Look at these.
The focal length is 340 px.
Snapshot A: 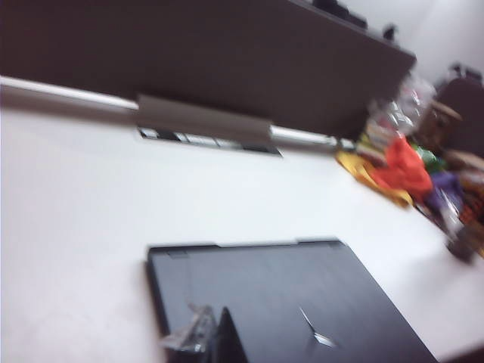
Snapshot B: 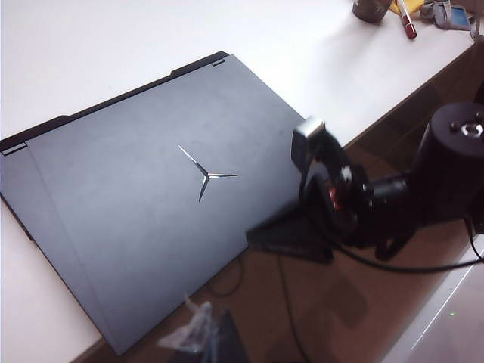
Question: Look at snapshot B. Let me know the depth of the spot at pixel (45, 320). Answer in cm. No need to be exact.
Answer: 31 cm

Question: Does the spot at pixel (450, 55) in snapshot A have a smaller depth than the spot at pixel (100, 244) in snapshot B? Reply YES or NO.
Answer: NO

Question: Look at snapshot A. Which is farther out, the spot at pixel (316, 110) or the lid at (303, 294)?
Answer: The spot at pixel (316, 110)

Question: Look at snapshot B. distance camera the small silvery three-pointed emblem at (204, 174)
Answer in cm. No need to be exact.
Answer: 41 cm

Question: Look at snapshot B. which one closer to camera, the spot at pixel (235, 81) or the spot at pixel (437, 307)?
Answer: The spot at pixel (437, 307)

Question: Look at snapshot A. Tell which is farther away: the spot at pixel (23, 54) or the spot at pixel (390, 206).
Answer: The spot at pixel (390, 206)

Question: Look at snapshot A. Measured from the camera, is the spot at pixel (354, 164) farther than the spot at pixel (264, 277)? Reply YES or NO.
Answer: YES

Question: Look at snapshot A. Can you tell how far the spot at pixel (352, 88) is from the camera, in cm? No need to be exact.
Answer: 98 cm

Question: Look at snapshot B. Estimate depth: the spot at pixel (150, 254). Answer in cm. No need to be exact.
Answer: 34 cm

